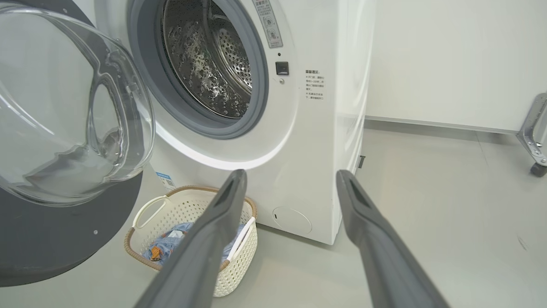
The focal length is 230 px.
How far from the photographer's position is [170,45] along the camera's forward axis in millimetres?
556

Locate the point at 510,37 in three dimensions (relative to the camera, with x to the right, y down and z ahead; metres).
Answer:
(0.732, -0.358, 0.647)

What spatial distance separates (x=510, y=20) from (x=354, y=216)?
967 millimetres

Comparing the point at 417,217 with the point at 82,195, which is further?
the point at 417,217

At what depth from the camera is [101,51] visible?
34.7cm

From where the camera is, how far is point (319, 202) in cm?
48.7

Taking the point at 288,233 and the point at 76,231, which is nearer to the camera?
the point at 76,231

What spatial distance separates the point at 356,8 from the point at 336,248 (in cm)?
52.9

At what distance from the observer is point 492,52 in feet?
2.26

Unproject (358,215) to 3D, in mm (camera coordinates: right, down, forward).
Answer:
(30, 21, 80)

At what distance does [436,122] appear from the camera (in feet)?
2.91

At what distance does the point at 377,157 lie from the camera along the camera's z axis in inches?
34.20

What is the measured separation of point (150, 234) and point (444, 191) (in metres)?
0.86

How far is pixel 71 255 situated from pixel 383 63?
0.99 m

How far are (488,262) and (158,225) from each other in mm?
816

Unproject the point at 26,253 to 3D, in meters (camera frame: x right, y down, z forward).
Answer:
(-0.281, 0.114, 0.254)

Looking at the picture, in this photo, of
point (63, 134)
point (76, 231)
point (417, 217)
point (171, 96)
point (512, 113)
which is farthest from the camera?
point (512, 113)

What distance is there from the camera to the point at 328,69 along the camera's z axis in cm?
31.6

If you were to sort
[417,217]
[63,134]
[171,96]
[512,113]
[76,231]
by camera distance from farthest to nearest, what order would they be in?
[512,113]
[417,217]
[171,96]
[76,231]
[63,134]

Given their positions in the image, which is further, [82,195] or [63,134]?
[82,195]

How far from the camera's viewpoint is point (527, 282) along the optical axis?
456 mm

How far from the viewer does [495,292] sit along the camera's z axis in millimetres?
453

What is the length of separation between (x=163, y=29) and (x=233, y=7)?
26.6cm
